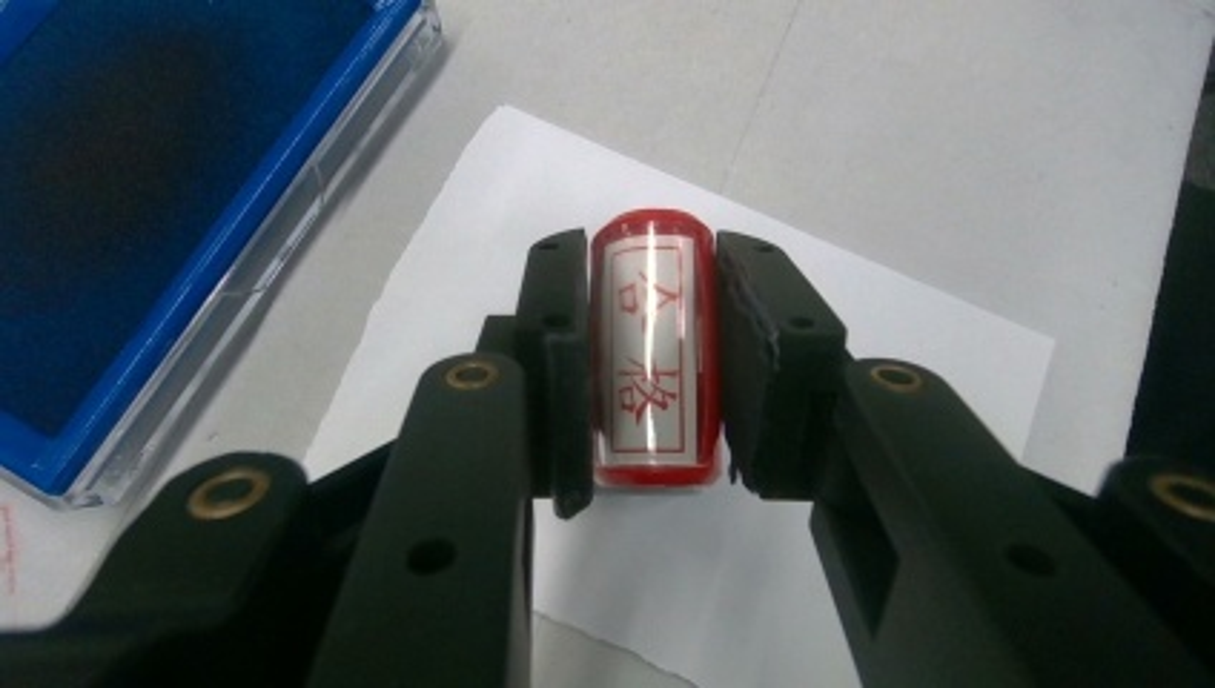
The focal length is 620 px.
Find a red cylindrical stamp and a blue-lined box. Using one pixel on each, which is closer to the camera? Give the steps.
Red cylindrical stamp: pixel (651, 250), depth ≈ 10.7 cm
Blue-lined box: pixel (190, 107), depth ≈ 14.1 cm
Depths: 10.7 < 14.1
Closer: red cylindrical stamp
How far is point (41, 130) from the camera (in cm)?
13.9
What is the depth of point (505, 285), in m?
0.15
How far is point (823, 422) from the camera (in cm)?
8.6
